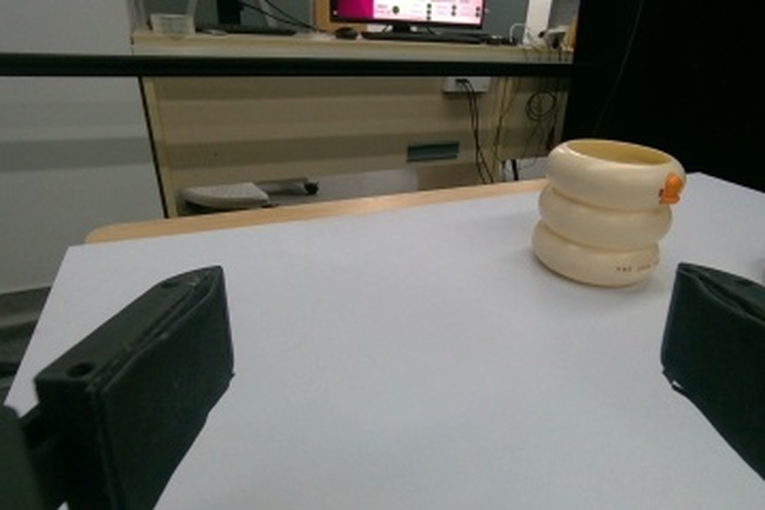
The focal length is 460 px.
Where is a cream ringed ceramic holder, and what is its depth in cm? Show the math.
Location: (615, 185)
Opposite edges: (541, 200), (670, 225)
Size in pixels = √((670 − 541)² + (225 − 200)²) = 131 px
Physical size ≈ 9.7 cm
Depth = focal length × physical size ÷ size in pixels = 460 × 9.7 ÷ 131 = 34.1 cm
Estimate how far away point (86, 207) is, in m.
1.275
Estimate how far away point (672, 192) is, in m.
0.326
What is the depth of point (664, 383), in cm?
26.9
